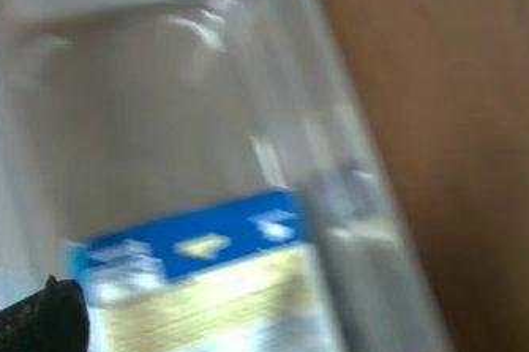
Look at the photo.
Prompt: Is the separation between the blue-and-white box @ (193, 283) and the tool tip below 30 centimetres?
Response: yep

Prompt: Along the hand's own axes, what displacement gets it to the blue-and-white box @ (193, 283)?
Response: 6.4 centimetres left, 7.9 centimetres down and 10.5 centimetres forward

